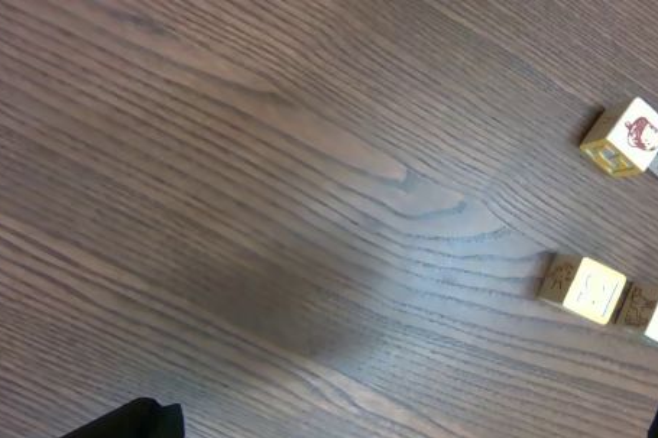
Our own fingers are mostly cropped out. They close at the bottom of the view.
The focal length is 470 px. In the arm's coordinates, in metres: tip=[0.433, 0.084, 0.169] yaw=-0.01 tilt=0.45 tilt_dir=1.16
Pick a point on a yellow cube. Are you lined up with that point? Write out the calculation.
Yellow cube: pixel (583, 286)
Where the gripper would land: (338, 306)
Offset right in the picture ≈ 0.133 m
Offset up in the picture ≈ 0.013 m
Picture right, in the arm's axes = (cos(yaw), sin(yaw)) = (cos(-0.01), sin(-0.01)) = (1.000, -0.010)
Picture up, in the arm's axes = (-sin(yaw), cos(yaw)) = (0.010, 1.000)
Move = offset right × picture right + offset up × picture up = 0.133 × (1.000, -0.010) + 0.013 × (0.010, 1.000) = (0.133, 0.012) m
Target = tip + move = (0.433, 0.084) + (0.133, 0.012) = (0.566, 0.096) m
Length of the move = √(0.133² + 0.012²) = 0.134 m
Lined up (within 0.02 m)? 0.134 ≥ 0.02, so no
